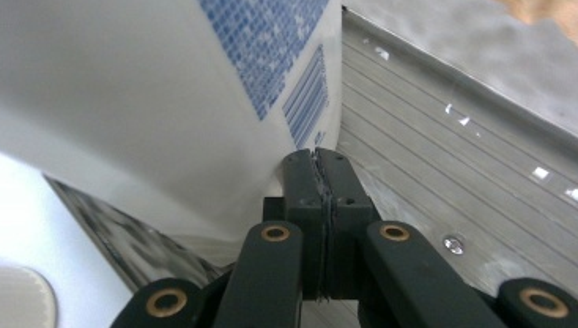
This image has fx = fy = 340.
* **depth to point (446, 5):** 14.7 centimeters
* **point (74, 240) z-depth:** 16.3 centimeters
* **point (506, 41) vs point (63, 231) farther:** Point (63, 231)
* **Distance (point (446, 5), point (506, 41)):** 2.9 centimeters
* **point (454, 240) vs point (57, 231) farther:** Point (57, 231)
